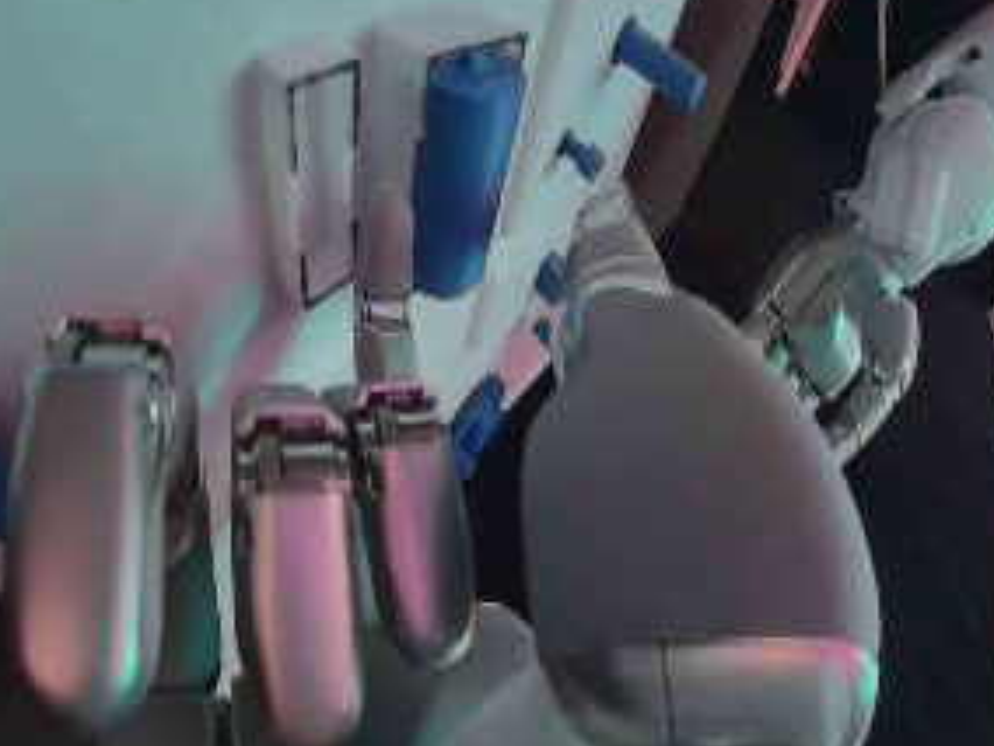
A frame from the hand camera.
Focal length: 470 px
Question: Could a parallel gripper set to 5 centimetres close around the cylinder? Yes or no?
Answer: yes

